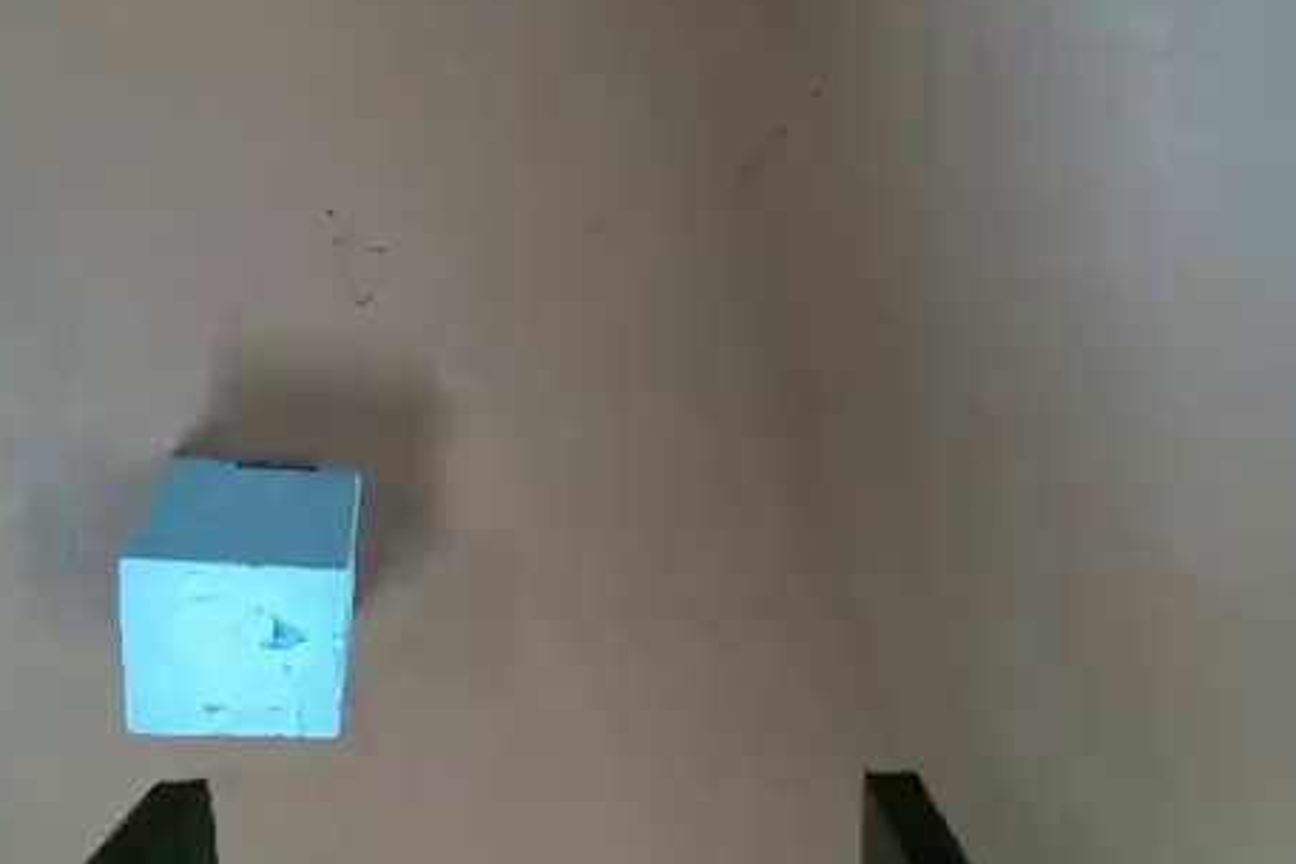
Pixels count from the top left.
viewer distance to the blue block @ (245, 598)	30.9 centimeters
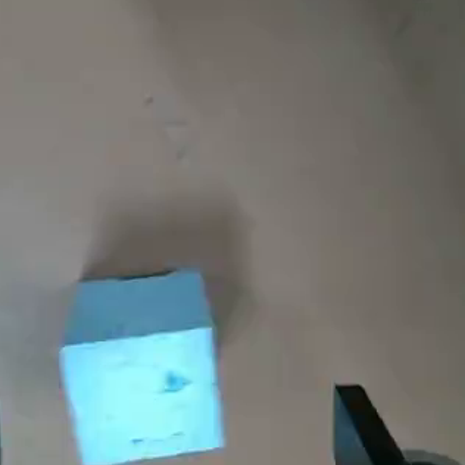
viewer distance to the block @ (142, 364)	23.4 centimeters
